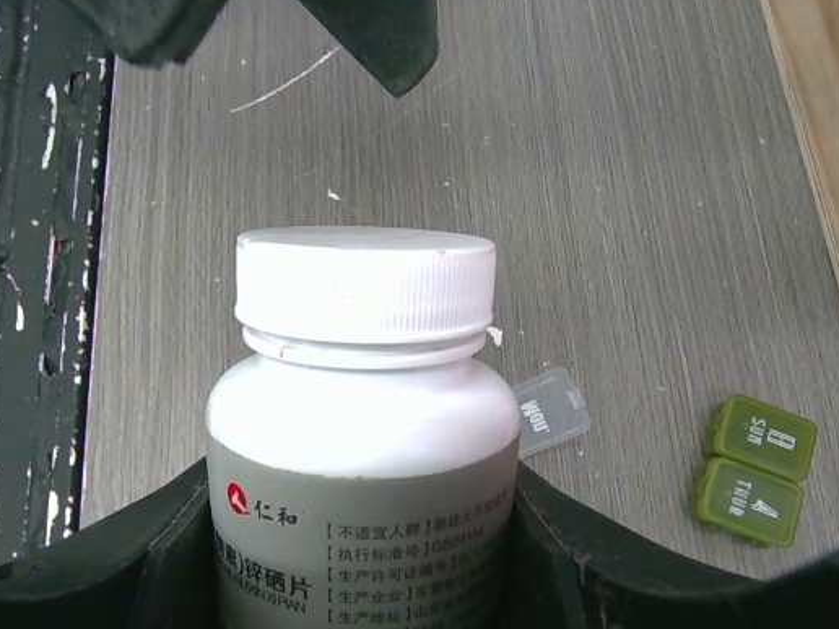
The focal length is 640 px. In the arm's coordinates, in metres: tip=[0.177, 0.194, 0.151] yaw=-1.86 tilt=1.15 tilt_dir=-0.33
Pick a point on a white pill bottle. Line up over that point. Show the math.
White pill bottle: at (365, 434)
Where the gripper would land: (362, 454)
Offset right in the picture ≈ -0.003 m
Offset up in the picture ≈ -0.006 m, after correcting for the viewing angle (in raw pixels, the point is above the landing spot)
Picture right, in the arm's axes = (cos(yaw), sin(yaw)) = (cos(-1.86), sin(-1.86)) = (-0.285, -0.958)
Picture up, in the arm's axes = (-sin(yaw), cos(yaw)) = (0.958, -0.285)
Move = offset right × picture right + offset up × picture up = -0.003 × (-0.285, -0.958) + (-0.006) × (0.958, -0.285) = (-0.005, 0.005) m
Target = tip + move = (0.177, 0.194) + (-0.005, 0.005) = (0.172, 0.199) m
Distance to move = √((-0.005)² + 0.005²) = 0.007 m
Already lined up (within 0.02 m)? 0.007 < 0.02, so yes
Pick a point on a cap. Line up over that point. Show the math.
Cap: at (332, 285)
Where the gripper would land: (362, 454)
Offset right in the picture ≈ -0.008 m
Offset up in the picture ≈ 0.012 m
Picture right, in the arm's axes = (cos(yaw), sin(yaw)) = (cos(-1.86), sin(-1.86)) = (-0.285, -0.958)
Picture up, in the arm's axes = (-sin(yaw), cos(yaw)) = (0.958, -0.285)
Move = offset right × picture right + offset up × picture up = -0.008 × (-0.285, -0.958) + 0.012 × (0.958, -0.285) = (0.014, 0.004) m
Target = tip + move = (0.177, 0.194) + (0.014, 0.004) = (0.191, 0.198) m
Distance to move = √(0.014² + 0.004²) = 0.015 m
Already lined up (within 0.02 m)? 0.015 < 0.02, so yes
